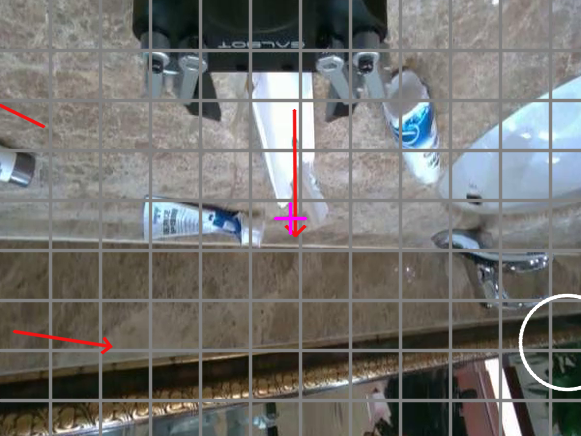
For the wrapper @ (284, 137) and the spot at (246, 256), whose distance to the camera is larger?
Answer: From the camera's viewpoint, the farther of the wrapper @ (284, 137) and the spot at (246, 256) is the spot at (246, 256).
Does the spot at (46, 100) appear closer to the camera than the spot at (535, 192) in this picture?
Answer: Yep
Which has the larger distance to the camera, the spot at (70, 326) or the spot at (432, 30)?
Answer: Between the spot at (70, 326) and the spot at (432, 30), the more distant from the lens is the spot at (70, 326).
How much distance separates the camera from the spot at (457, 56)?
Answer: The photo places the spot at (457, 56) at a depth of 26.2 centimetres.
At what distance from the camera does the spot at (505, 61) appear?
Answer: The camera is separated from the spot at (505, 61) by 27.4 centimetres.
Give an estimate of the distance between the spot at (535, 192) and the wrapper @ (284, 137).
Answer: The spot at (535, 192) and the wrapper @ (284, 137) are 56.5 centimetres apart.
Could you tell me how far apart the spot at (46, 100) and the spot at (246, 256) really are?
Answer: A straight line from the spot at (46, 100) to the spot at (246, 256) would be 31.3 centimetres long.
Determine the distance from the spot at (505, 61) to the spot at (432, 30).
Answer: The spot at (505, 61) and the spot at (432, 30) sit about 8.9 centimetres from each other.
